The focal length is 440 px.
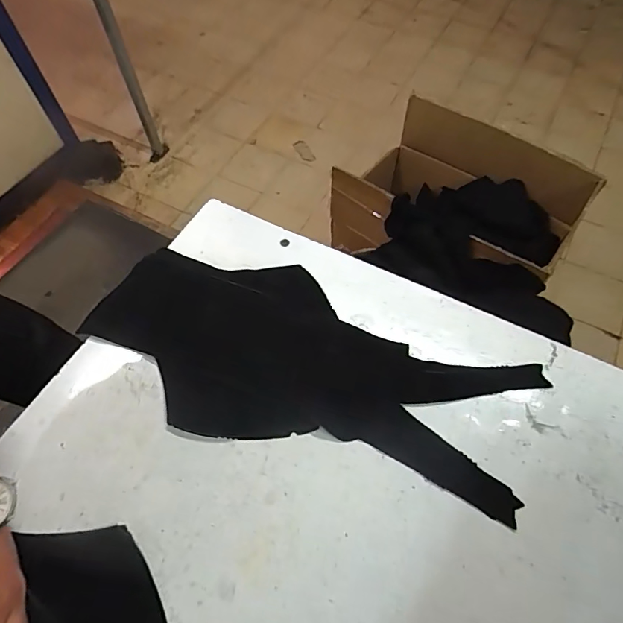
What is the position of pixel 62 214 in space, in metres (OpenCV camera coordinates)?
(-0.794, -0.308, 1.400)

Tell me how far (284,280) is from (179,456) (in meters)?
0.204

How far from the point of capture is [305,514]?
368mm

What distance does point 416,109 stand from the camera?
109.9 centimetres

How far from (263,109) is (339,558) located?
1791 mm

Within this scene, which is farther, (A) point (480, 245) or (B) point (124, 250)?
(B) point (124, 250)

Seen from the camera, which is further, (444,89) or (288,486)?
(444,89)

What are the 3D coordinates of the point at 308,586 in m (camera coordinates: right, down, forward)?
(-0.002, 0.215, 0.342)

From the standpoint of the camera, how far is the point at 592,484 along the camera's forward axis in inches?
14.61

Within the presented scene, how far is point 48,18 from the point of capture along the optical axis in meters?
2.014

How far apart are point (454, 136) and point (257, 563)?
3.415 feet

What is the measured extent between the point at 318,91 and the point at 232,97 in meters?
0.360

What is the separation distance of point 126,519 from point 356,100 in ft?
5.746

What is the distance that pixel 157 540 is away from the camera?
0.358 meters

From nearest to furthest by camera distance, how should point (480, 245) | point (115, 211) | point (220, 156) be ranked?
point (480, 245) → point (115, 211) → point (220, 156)

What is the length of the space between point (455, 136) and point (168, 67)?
60.32 inches

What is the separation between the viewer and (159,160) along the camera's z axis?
5.454 ft

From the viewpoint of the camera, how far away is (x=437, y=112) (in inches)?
41.82

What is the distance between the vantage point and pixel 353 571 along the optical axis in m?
0.346

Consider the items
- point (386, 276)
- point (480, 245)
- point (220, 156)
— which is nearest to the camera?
point (386, 276)

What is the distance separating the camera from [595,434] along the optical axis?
1.277ft

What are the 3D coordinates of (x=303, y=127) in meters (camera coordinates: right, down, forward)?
(-0.031, -0.730, 1.743)

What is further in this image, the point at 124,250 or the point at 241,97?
the point at 241,97
